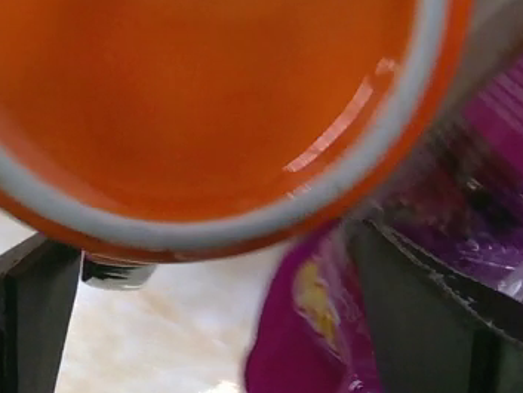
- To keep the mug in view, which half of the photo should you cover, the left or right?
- right
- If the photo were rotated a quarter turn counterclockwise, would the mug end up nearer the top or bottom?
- bottom
